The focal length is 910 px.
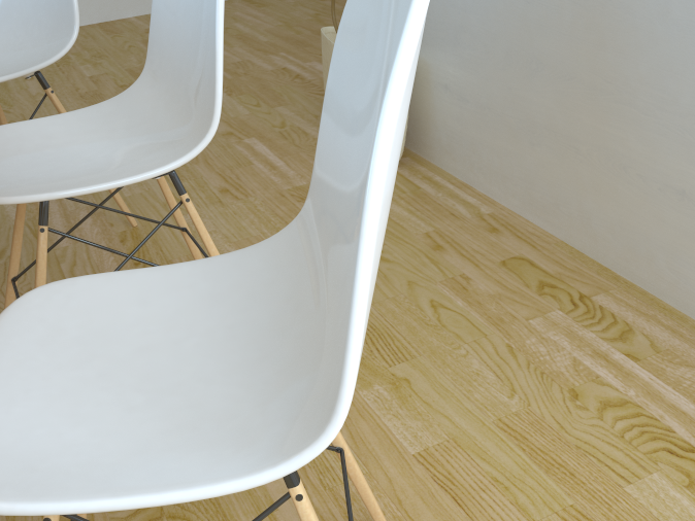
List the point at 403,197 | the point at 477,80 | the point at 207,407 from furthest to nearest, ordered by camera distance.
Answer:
1. the point at 403,197
2. the point at 477,80
3. the point at 207,407

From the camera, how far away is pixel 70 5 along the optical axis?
207 centimetres

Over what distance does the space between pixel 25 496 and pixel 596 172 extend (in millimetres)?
1408

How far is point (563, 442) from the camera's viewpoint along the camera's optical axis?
1.46 meters

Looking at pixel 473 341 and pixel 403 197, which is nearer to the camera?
pixel 473 341

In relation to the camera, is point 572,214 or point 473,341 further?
point 572,214

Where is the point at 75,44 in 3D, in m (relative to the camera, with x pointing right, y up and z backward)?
(-1.26, 1.00, -4.23)

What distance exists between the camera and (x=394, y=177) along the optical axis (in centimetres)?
73

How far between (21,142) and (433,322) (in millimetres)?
835

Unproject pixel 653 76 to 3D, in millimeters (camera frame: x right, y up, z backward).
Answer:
(560, 337, -1634)

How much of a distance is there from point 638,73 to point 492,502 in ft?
2.74

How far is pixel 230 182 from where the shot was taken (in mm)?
2560

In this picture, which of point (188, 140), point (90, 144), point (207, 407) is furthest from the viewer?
point (90, 144)

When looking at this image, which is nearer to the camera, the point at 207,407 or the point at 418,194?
the point at 207,407

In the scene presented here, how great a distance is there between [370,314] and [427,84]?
84 cm

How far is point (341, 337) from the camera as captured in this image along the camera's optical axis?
865 millimetres

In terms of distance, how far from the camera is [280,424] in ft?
2.67

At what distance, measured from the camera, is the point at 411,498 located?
54.7 inches

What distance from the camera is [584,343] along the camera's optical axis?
5.57 feet

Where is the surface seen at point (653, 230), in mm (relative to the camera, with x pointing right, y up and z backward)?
(598, 59, -1761)

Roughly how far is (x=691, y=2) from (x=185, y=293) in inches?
39.4

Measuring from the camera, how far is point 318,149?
1.04m

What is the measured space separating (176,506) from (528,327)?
0.74 meters
